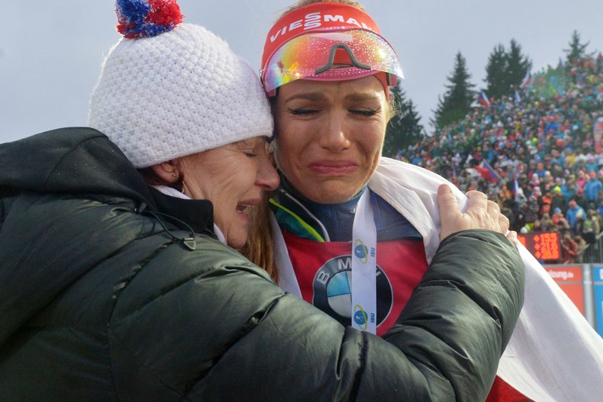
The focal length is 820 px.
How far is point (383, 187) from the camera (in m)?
1.193
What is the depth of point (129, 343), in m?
0.663
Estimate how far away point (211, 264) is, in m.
0.695
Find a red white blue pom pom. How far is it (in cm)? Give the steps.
Pixel: (146, 10)
Edges: (116, 13), (179, 6)
Span in the image = sqrt((179 - 116)^2 + (13 - 6)^2) = 63 px
Physical span ≈ 6.8 cm
Distance = focal length * physical span / span in the image = 820 * 6.8 / 63 = 88.5 cm
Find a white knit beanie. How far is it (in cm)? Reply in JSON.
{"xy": [172, 84], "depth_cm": 84.6}
